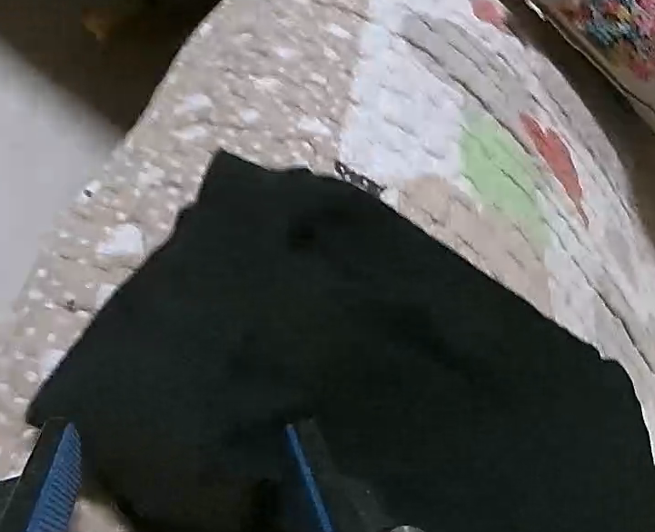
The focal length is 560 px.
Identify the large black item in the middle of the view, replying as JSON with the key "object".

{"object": "black cloth"}

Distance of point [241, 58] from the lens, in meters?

roughly 0.274 m

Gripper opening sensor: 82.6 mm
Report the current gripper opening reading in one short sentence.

The gripper opening reads 82.6 mm.

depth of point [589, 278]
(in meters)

roughly 0.388 m

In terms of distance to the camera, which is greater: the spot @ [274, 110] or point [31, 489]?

the spot @ [274, 110]

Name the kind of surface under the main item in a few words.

A patterned, quilted fabric cover

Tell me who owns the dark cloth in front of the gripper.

I can't tell who owns it from the photo.

